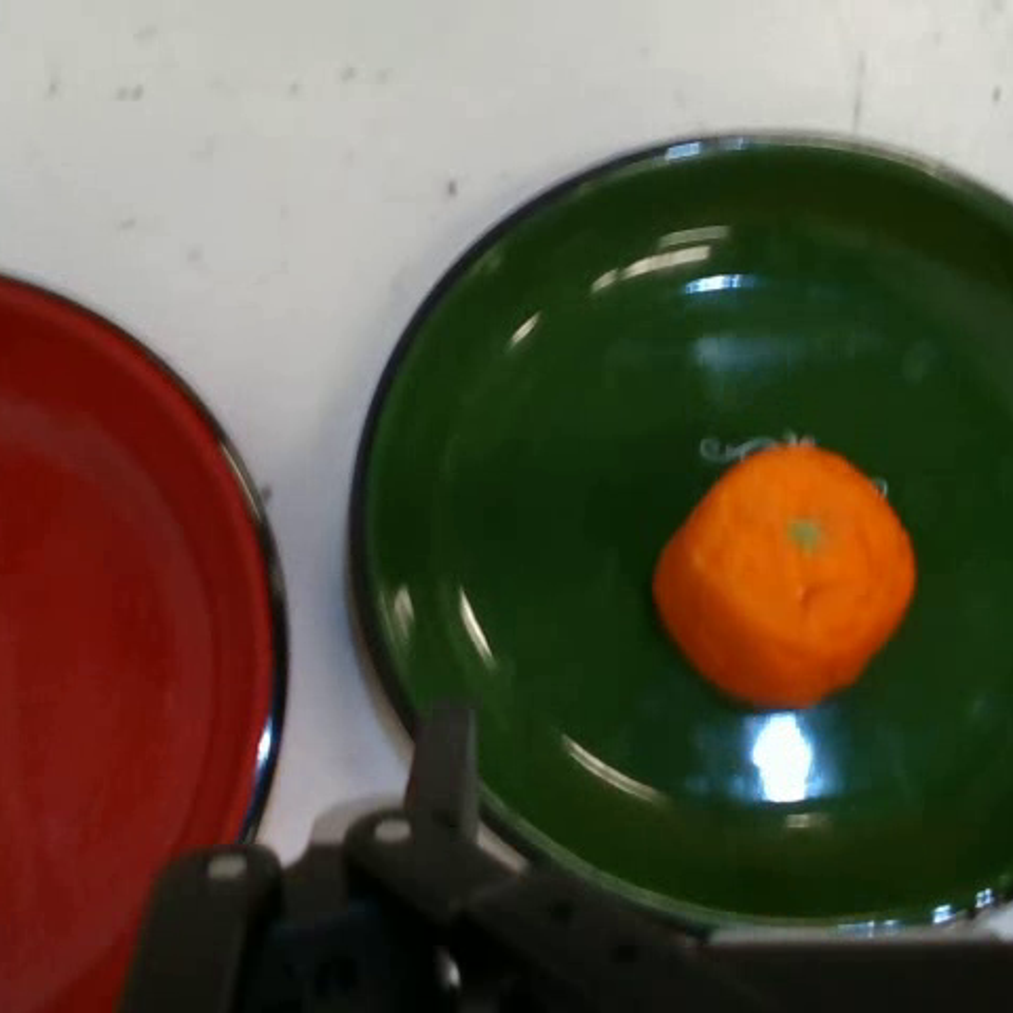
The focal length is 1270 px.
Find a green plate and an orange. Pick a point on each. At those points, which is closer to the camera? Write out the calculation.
Green plate: at (537, 425), depth ≈ 37.6 cm
Orange: at (786, 570), depth ≈ 31.2 cm
Compare the depths: 31.2 < 37.6
Closer to the camera: orange
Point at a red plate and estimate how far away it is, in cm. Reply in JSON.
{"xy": [30, 634], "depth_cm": 36.1}
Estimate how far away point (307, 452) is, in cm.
38.0
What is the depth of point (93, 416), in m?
0.367
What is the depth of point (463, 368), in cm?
37.2
